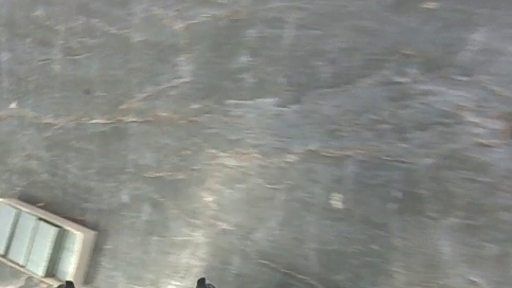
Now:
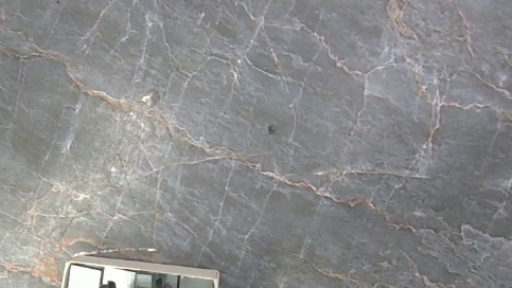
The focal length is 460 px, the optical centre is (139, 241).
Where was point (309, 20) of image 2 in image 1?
[87, 13]
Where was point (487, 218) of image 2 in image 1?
[240, 89]
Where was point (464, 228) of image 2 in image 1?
[228, 102]
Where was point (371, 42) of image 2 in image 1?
[126, 8]
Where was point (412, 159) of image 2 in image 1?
[177, 70]
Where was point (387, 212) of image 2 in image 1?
[174, 114]
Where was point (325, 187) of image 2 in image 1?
[130, 115]
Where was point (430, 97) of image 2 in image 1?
[174, 24]
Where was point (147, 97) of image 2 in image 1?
[13, 104]
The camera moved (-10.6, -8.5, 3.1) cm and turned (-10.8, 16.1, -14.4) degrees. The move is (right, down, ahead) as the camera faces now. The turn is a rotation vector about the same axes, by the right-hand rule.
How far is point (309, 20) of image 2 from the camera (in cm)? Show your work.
Same point in image 1: (87, 13)
Lens distortion: small
With the camera's turn undone = (87, 13) rotated by (10.8, -16.1, 14.4) degrees = (18, -152)
Disparity in x = 18 - 309 = -291 px
Pixels from centre = 18 - 139 = -121 px
Depth = (focal length * move right - pixels from centre * move ahead) / disparity = (460 * (-10.6) - (-121) * 3.1) / (-291) = (-4876 - (-375.1)) / (-291) = -4500.9 / (-291) = 15.5 cm
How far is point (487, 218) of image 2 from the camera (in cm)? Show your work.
Same point in image 1: (240, 89)
Lens distortion: small
With the camera's turn undone = (240, 89) rotated by (10.8, -16.1, 14.4) degrees = (160, 9)
Disparity in x = 160 - 487 = -327 px
Pixels from centre = 160 - 139 = 21 px
Depth = (focal length * move right - pixels from centre * move ahead) / disparity = (460 * (-10.6) - 21 * 3.1) / (-327) = (-4876 - 65.1) / (-327) = -4941.1 / (-327) = 15.1 cm
